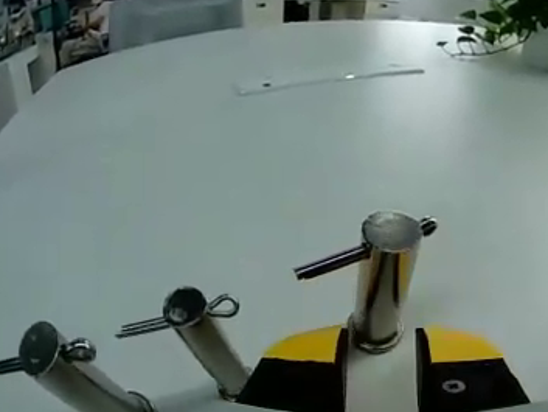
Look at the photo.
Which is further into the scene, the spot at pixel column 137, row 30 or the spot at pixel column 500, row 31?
I think the spot at pixel column 137, row 30.
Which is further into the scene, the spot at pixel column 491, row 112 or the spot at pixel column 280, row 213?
I think the spot at pixel column 491, row 112.
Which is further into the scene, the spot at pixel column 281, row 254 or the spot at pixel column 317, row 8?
I think the spot at pixel column 317, row 8.
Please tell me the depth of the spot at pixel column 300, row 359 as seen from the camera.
Maybe 8.5 cm.
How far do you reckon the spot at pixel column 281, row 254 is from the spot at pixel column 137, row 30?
I get 96.1 cm.
